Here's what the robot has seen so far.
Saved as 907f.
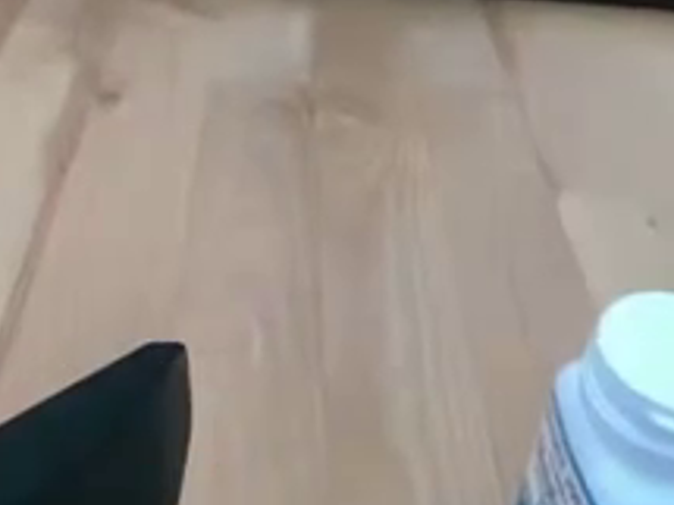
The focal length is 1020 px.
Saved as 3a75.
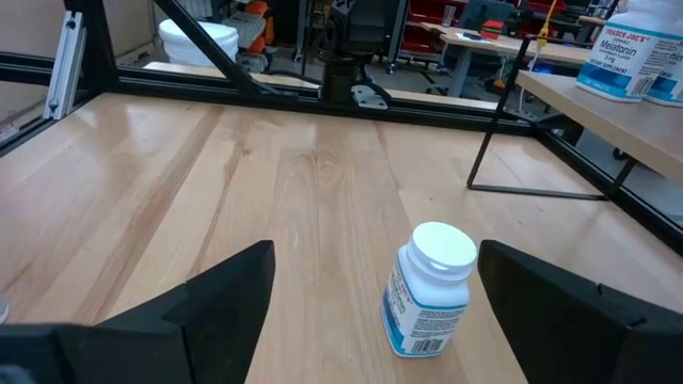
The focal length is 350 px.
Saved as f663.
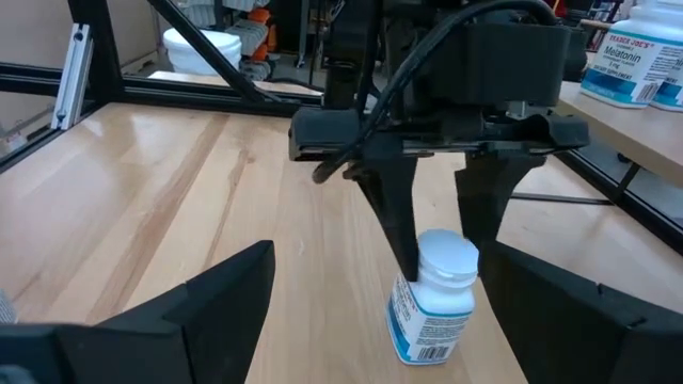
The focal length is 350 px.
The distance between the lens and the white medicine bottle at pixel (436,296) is twenty centimetres.
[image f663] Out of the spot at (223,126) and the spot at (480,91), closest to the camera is the spot at (480,91).
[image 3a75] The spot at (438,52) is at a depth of three hundred forty-nine centimetres.
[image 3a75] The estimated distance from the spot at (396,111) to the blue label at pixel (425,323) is forty-two centimetres.
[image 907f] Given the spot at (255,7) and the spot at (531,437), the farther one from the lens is the spot at (255,7).
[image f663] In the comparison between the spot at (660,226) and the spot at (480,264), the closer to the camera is the spot at (480,264).
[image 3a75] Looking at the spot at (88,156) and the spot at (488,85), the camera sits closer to the spot at (88,156).
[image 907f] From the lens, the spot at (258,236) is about thirty-six centimetres away.
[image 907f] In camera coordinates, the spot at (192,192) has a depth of thirty-eight centimetres.
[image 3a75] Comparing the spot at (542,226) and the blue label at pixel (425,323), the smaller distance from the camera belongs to the blue label at pixel (425,323).
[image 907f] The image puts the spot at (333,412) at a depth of twenty-nine centimetres.
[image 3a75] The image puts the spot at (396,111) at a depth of fifty-seven centimetres.
